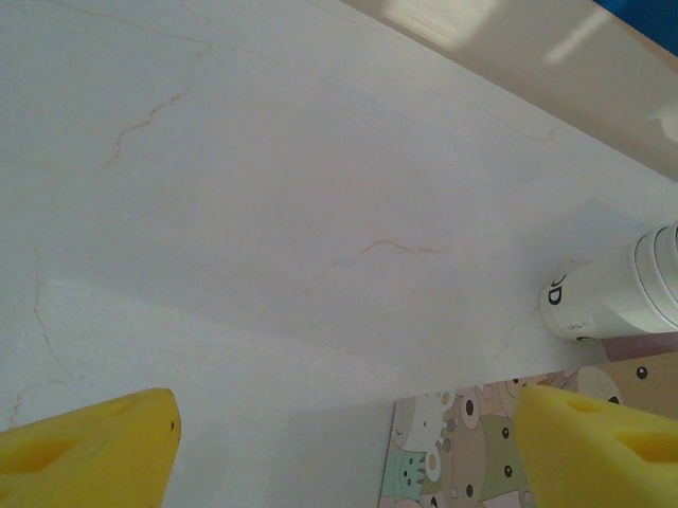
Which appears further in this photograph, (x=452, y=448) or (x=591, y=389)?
(x=452, y=448)

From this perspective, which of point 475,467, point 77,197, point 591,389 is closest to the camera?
point 591,389

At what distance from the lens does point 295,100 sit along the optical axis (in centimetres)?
39.8

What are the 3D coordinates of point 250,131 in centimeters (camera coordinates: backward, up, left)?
(-36.4, 10.7, 7.8)

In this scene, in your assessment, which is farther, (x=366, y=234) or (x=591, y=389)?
(x=366, y=234)

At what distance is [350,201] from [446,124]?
180 millimetres

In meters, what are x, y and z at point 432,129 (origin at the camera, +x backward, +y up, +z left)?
(-0.464, 0.138, -0.104)

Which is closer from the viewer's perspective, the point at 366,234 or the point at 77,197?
the point at 77,197

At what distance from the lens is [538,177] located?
0.513 m

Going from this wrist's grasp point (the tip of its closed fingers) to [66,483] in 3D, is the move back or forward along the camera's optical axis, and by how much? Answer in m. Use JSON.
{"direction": "back", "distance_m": 0.035}

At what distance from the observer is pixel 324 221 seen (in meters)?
0.360

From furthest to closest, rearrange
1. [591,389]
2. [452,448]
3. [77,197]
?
[77,197]
[452,448]
[591,389]

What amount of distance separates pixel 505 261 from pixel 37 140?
42.1 cm

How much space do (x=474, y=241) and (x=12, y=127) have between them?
0.398m

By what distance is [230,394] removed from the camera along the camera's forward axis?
27.8 cm

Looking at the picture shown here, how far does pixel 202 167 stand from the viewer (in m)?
0.333

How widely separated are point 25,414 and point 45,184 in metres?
0.148

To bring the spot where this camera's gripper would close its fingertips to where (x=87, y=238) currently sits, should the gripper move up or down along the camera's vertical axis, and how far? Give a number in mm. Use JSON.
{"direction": "up", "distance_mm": 45}

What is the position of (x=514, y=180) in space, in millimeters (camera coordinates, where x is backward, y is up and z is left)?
(-491, 86, -207)

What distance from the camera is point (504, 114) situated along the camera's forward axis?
20.96 inches

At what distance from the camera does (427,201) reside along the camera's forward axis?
42.0 cm

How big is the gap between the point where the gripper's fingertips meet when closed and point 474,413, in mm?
166

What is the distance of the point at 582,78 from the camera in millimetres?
545

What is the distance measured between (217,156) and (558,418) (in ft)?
1.053

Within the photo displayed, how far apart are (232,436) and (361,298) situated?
143 millimetres

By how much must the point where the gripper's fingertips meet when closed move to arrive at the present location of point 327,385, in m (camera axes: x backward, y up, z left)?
(-0.214, -0.063, 0.010)

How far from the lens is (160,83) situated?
346 millimetres
